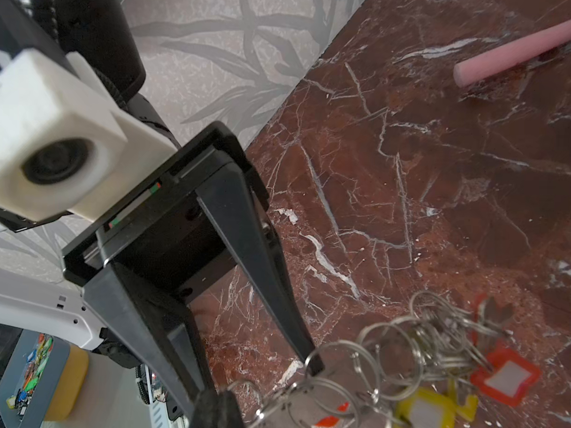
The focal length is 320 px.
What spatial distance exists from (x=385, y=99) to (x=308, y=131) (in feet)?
0.402

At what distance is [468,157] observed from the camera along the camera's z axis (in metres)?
0.396

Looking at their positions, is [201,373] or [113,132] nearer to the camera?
[113,132]

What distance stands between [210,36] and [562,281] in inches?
23.52

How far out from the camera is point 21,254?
602 mm

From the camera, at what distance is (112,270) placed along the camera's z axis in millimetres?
120

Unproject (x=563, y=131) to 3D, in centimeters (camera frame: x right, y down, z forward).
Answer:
(24.4, -7.0, 35.9)

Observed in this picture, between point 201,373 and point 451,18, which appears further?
point 451,18

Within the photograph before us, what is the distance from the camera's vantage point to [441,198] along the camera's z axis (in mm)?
389

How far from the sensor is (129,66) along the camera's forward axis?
6.23 inches

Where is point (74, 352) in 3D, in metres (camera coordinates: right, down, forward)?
(-0.469, 0.291, 0.614)

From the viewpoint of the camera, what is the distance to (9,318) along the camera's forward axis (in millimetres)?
312

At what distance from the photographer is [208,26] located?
0.595 meters

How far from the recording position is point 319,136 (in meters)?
0.547

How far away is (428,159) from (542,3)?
0.646 ft

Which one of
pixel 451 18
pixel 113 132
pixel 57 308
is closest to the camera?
pixel 113 132

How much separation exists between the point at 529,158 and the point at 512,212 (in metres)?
0.054

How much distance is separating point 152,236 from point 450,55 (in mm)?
475

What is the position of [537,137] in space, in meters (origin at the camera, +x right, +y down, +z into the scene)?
(0.230, -0.068, 0.368)

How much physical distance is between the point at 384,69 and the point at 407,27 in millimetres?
70

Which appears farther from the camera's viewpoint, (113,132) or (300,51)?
(300,51)

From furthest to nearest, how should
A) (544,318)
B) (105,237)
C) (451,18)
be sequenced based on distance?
1. (451,18)
2. (544,318)
3. (105,237)

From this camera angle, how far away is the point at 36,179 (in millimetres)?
71
